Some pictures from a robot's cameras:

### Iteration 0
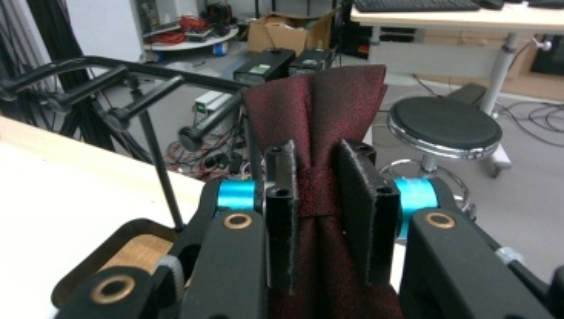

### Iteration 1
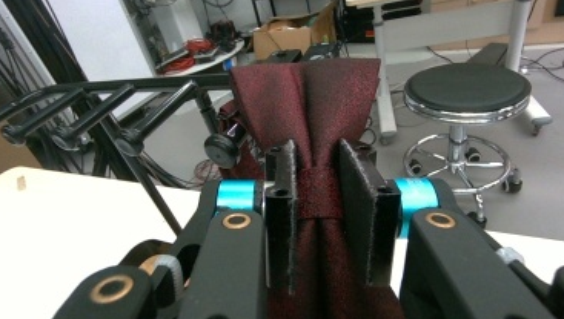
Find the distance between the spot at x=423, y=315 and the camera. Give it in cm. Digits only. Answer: 7
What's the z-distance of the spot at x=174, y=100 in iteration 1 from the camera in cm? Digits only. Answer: 15
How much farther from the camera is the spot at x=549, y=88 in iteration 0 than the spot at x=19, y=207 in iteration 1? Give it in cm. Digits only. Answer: 150
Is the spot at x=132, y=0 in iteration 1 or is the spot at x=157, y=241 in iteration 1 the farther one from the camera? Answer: spot at x=132, y=0 in iteration 1
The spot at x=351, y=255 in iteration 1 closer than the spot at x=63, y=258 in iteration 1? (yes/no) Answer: Yes.
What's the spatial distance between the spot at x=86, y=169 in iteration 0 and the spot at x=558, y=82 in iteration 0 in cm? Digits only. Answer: 247
